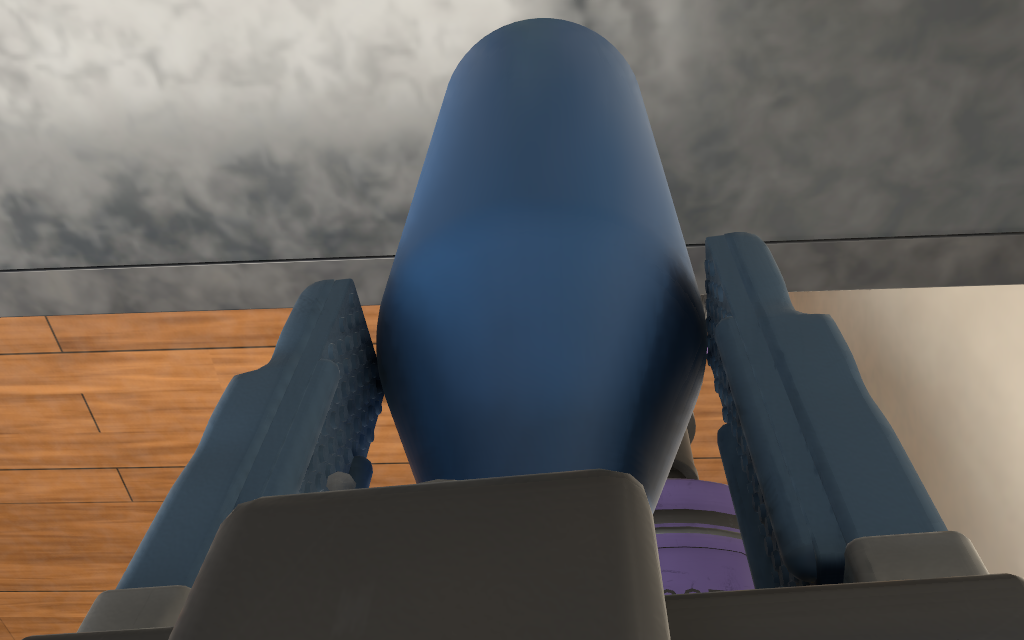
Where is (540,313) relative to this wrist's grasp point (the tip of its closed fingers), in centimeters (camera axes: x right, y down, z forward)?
(0.0, 0.0, -2.9)

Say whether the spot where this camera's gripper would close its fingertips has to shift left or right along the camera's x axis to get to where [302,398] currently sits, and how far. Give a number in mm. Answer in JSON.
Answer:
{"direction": "left", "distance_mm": 37}

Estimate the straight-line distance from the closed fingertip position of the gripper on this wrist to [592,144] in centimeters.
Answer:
4.1

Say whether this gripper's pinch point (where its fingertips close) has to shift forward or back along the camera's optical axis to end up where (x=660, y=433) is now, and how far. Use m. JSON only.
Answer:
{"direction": "back", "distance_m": 0.028}

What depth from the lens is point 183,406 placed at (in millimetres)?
2029

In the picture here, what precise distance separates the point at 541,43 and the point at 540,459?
0.492 feet

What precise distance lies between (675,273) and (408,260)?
5.0cm

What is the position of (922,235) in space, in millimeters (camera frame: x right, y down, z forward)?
(339, -70, 655)

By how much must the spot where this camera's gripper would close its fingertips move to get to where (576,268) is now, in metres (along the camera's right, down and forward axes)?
(0.007, -0.008, -0.023)

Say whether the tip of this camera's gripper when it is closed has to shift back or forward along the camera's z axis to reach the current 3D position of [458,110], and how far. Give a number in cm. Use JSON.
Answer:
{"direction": "forward", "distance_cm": 4.8}

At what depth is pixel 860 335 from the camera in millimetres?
1156

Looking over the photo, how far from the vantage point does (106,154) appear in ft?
2.13

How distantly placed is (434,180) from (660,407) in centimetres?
7.6

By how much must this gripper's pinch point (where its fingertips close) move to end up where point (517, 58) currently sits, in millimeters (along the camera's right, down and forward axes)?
(-3, -71, 60)

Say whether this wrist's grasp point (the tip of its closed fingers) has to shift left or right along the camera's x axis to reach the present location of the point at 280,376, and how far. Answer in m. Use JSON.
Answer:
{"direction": "left", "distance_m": 0.042}

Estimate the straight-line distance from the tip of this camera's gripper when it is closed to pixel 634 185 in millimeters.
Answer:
34

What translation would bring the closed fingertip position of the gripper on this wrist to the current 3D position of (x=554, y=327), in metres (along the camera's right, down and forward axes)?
(0.002, 0.002, -0.030)

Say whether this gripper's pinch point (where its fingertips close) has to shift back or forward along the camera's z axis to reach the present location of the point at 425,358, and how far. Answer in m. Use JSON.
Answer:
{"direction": "back", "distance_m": 0.023}

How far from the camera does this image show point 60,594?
248.8cm

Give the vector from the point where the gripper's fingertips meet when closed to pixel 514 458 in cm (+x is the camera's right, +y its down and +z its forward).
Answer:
(-0.4, 2.1, -4.2)
